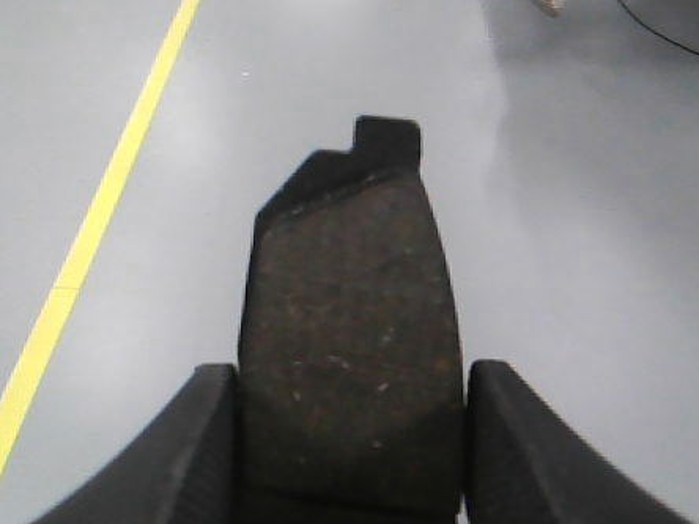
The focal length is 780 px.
The surface at 501,298 to the surface at 433,447, how far (meters)?
1.49
checking depth order, the surface at 433,447 or the surface at 288,92 nearer the camera?
surface at 433,447
Give me the depth of the surface at 252,49. In meters, please.
2.36
What distance separates the surface at 247,13 from the camera (meters)?
2.54
Which one's further back, the surface at 501,298 or the surface at 180,129?
surface at 180,129
Estimate how far from the lens the surface at 652,87 is. In meters, please.
2.22
